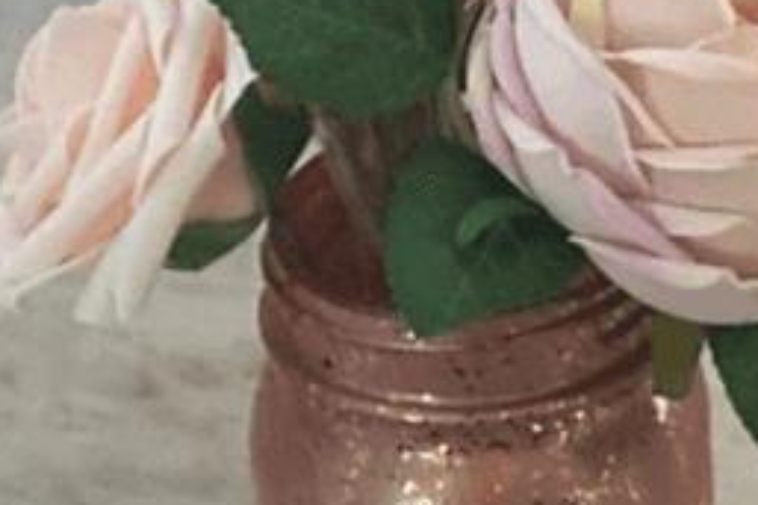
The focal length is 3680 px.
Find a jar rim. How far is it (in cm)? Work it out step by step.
Position in the image: (458, 341)
Opposite edges: (269, 284), (635, 305)
Size in the image = √((635 − 269)² + (305 − 284)²) = 367 px
Physical size ≈ 6.3 cm
Depth = focal length × physical size ÷ size in the image = 3680 × 6.3 ÷ 367 = 63.2 cm
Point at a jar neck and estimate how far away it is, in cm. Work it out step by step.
Position in the image: (443, 361)
Opposite edges: (261, 302), (644, 370)
Size in the image = √((644 − 261)² + (370 − 302)²) = 389 px
Physical size ≈ 6.8 cm
Depth = focal length × physical size ÷ size in the image = 3680 × 6.8 ÷ 389 = 64.3 cm
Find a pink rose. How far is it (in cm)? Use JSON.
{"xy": [727, 78], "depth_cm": 58.7}
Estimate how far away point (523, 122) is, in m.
0.595
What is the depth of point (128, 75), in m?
0.637
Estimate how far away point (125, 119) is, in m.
0.639
